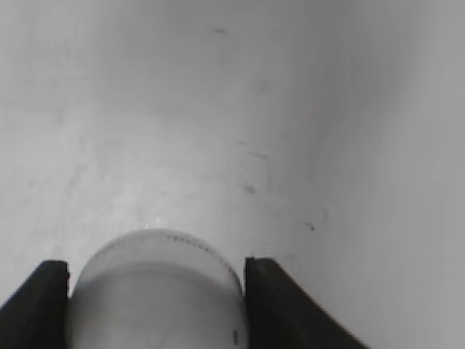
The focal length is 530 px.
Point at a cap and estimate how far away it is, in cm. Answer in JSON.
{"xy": [156, 320], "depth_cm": 10.7}
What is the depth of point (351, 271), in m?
0.22
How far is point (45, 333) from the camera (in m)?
0.09
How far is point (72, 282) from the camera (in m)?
0.23
